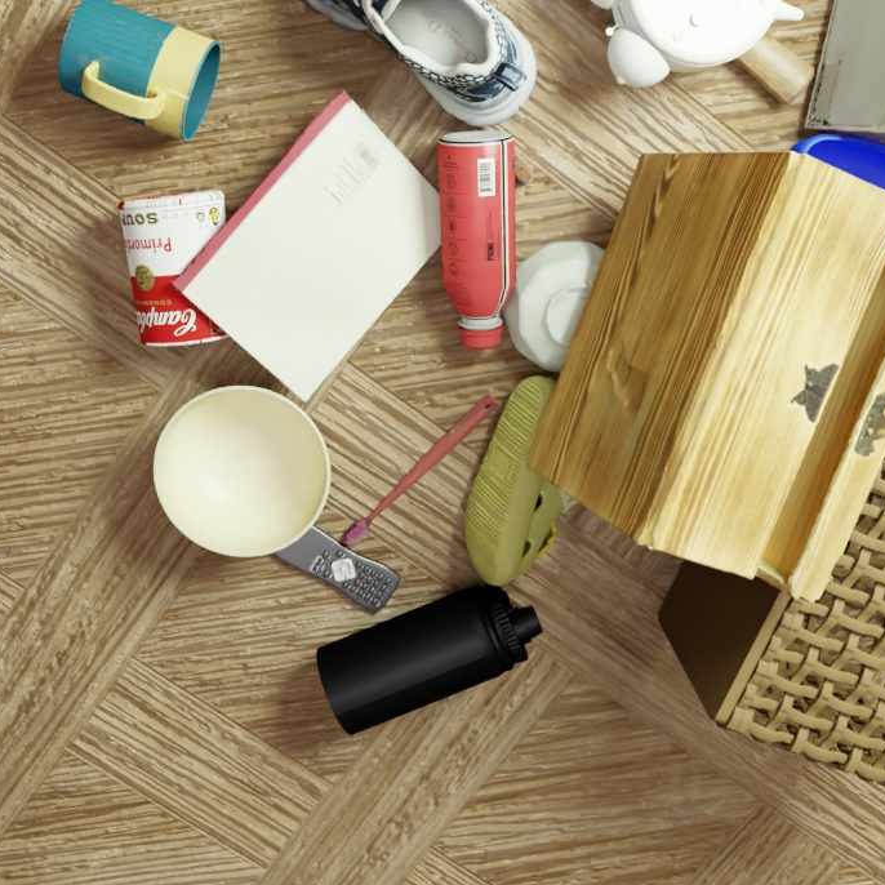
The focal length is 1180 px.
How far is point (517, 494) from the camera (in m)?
1.010
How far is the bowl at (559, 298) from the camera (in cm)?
101.3
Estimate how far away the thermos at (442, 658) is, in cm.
108.3
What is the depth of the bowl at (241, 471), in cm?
103.8
